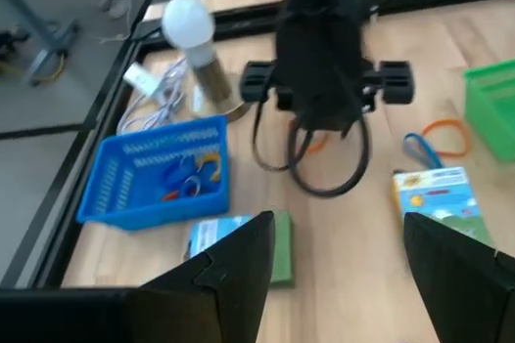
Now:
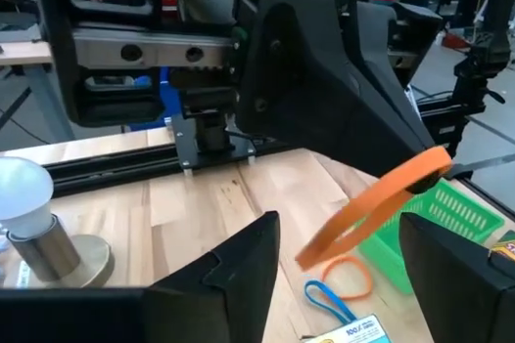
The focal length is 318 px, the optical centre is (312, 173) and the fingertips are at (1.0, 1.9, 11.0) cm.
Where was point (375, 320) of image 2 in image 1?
[461, 170]
